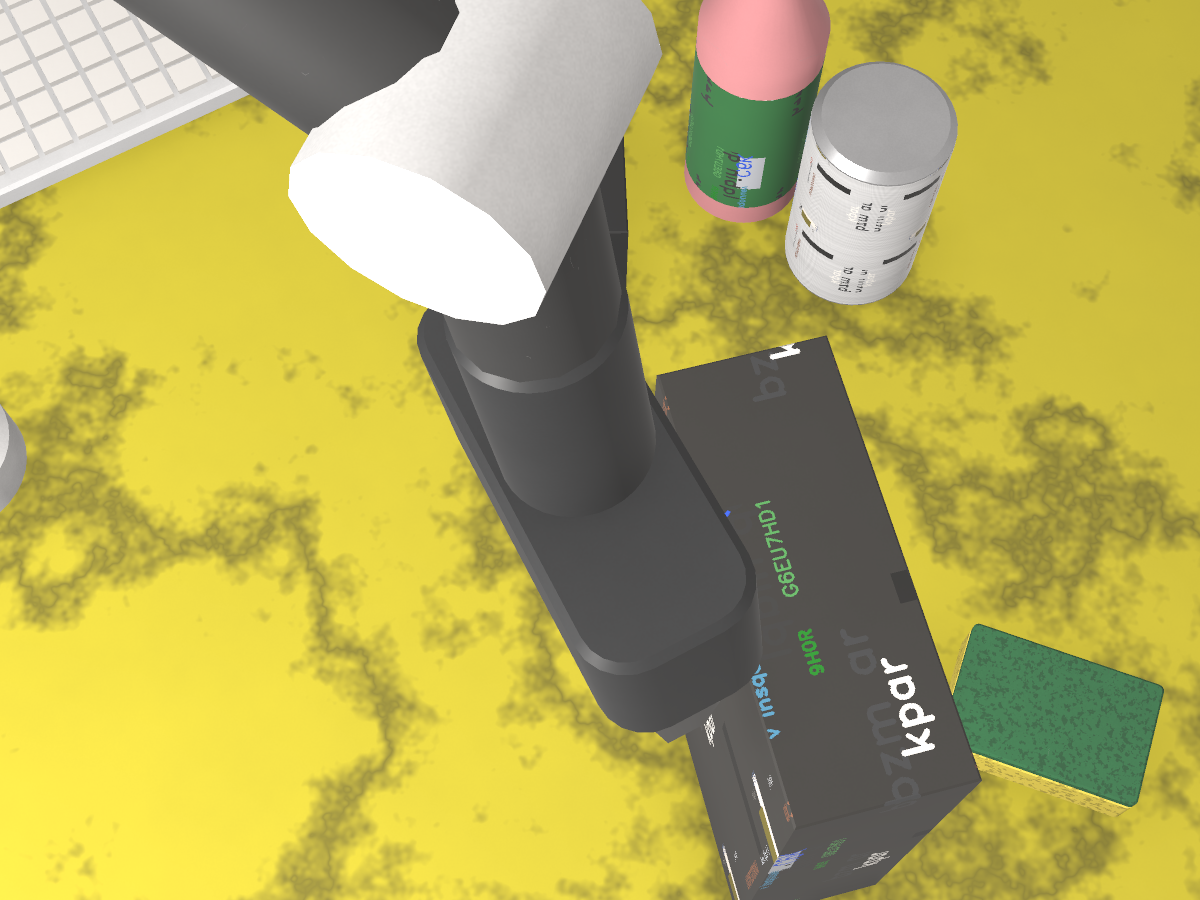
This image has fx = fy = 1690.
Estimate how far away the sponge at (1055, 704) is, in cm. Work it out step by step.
True span ≈ 6.2 cm
Edge pixels: (1027, 786), (1072, 655)
Apparent span = √((1072 − 1027)² + (786 − 655)²) = 139 px
Distance from the camera = focal length × true span / apparent span = 1690 × 6.2 / 139 = 75.4 cm
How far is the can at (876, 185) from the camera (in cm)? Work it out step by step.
True span ≈ 6.4 cm
Edge pixels: (800, 166), (934, 200)
Apparent span = √((934 − 800)² + (200 − 166)²) = 138 px
Distance from the camera = focal length × true span / apparent span = 1690 × 6.4 / 138 = 78.4 cm
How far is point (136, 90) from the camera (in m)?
0.889
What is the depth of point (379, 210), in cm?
31.2
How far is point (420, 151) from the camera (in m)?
0.295
